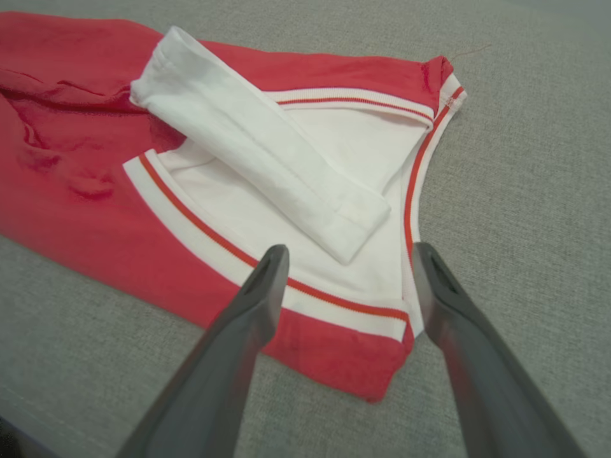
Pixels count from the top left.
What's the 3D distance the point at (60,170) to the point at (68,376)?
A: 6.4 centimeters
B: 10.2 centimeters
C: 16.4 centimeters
B
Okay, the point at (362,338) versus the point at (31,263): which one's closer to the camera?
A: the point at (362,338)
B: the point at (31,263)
A
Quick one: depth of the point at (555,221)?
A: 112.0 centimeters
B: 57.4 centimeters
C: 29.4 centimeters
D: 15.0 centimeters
D
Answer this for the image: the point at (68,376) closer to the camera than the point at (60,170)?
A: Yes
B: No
A
